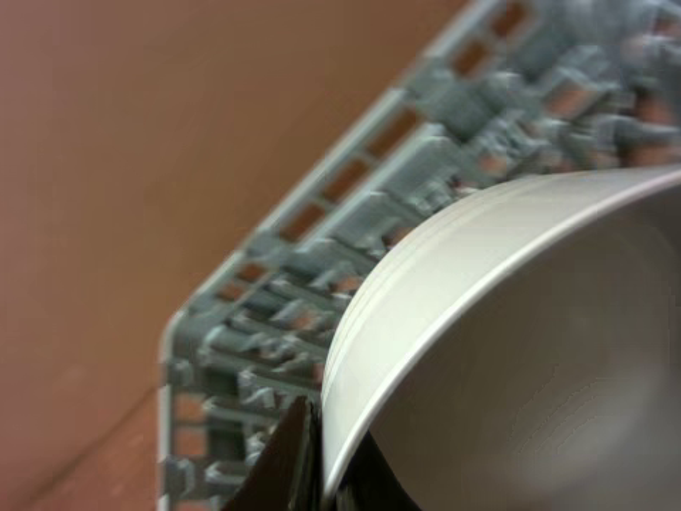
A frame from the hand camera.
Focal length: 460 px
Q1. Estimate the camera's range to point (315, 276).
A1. Looks like 44.2 cm.

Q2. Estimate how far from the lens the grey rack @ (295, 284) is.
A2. 44.6 cm from the camera.

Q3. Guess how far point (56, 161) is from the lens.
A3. About 38.4 cm from the camera.

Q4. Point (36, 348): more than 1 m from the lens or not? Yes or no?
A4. no

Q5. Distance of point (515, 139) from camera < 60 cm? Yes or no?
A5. yes

